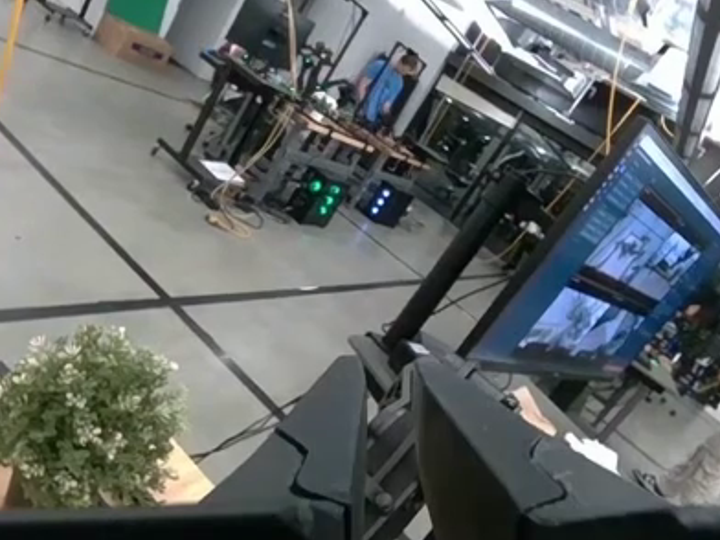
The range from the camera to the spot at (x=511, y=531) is six centimetres.
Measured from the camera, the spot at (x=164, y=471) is fifty-seven centimetres away.
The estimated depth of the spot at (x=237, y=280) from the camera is three hundred forty-six centimetres.
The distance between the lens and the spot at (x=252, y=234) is four hundred twenty centimetres.
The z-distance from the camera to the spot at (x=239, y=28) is four hundred twenty-two centimetres.
